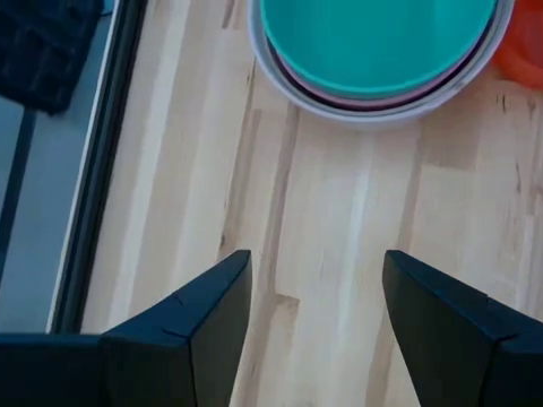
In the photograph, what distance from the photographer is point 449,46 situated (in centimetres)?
23.7

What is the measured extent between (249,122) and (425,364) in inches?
12.43

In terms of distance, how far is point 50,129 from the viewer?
1449mm

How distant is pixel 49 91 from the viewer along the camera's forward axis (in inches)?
52.43

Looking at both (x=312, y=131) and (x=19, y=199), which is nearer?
(x=312, y=131)

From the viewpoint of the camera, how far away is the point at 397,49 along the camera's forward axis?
0.864 feet

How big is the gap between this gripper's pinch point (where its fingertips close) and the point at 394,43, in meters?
0.224

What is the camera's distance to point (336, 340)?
1.064 feet

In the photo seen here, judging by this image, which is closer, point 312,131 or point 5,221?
point 312,131

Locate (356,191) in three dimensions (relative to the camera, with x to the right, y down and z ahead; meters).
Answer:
(0.078, -0.011, 0.333)

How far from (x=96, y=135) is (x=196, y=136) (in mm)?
110

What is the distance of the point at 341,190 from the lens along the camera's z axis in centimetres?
33.7

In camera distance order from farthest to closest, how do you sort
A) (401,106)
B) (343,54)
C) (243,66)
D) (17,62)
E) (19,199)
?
(19,199), (17,62), (243,66), (343,54), (401,106)

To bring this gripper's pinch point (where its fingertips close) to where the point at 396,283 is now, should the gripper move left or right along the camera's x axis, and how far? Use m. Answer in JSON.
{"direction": "right", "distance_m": 0.019}

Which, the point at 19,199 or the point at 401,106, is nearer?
the point at 401,106

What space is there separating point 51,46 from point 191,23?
3.851 ft

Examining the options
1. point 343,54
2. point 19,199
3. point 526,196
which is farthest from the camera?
point 19,199

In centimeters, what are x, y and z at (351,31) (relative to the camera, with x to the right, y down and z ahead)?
(6.1, -13.2, 27.8)

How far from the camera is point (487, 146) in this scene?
30.8 centimetres

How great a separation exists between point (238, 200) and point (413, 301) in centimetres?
28.7

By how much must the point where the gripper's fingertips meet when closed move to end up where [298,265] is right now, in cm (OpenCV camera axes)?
(1.2, 3.7, 23.1)

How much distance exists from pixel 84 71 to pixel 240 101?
4.361 feet

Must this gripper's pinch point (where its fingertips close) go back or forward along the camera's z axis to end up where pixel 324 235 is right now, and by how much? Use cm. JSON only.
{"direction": "forward", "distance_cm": 22.8}

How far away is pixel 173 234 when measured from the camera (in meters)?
0.377

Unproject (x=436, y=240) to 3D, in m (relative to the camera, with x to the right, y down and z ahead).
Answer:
(0.142, 0.032, 0.311)

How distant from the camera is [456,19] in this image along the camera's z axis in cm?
24.3

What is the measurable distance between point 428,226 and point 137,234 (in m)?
0.287
